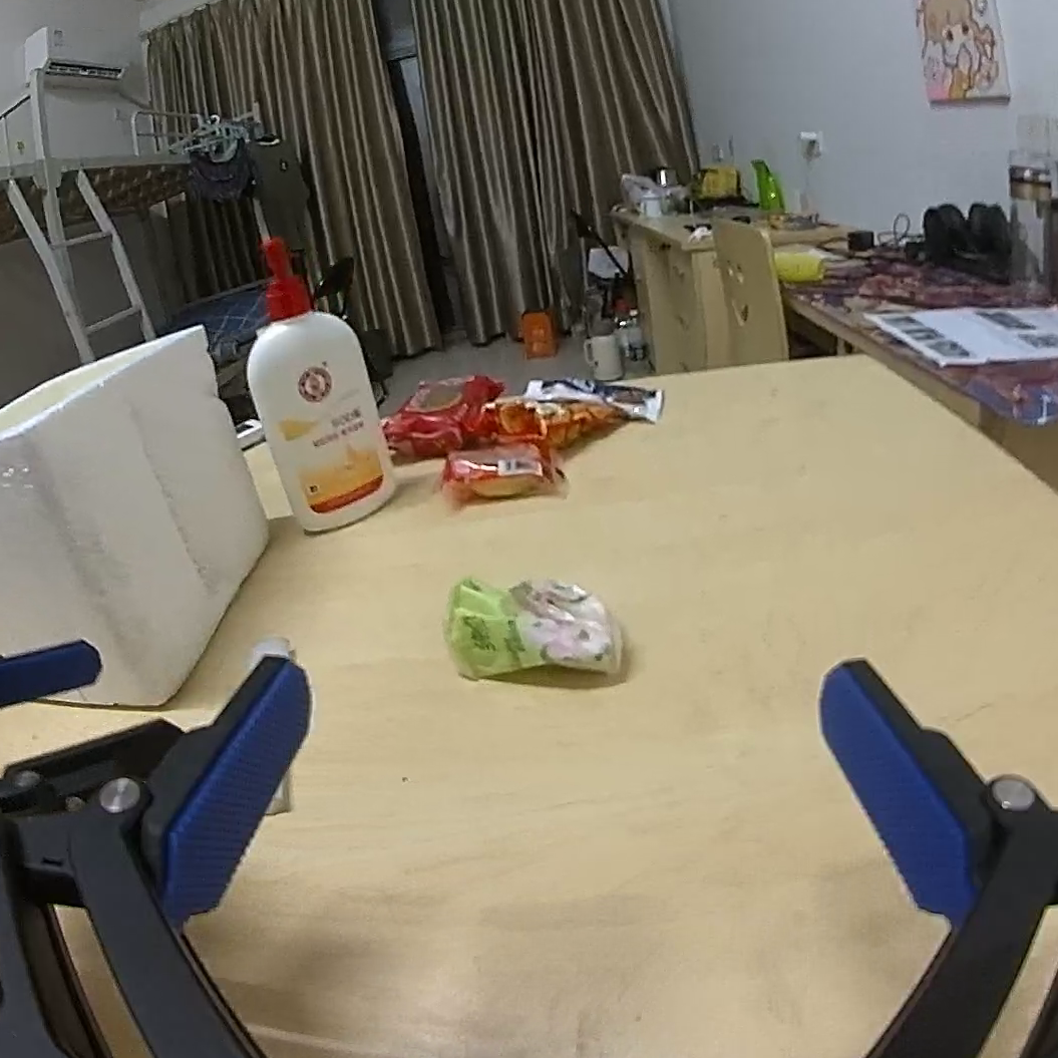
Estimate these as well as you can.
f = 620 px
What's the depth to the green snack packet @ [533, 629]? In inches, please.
Approximately 9.5 in.

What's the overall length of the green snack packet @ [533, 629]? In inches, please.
2.9 in, roughly.

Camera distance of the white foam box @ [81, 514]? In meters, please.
The camera is 0.215 m from the white foam box @ [81, 514].

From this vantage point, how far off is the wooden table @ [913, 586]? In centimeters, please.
It's roughly 27.1 cm from the lens.

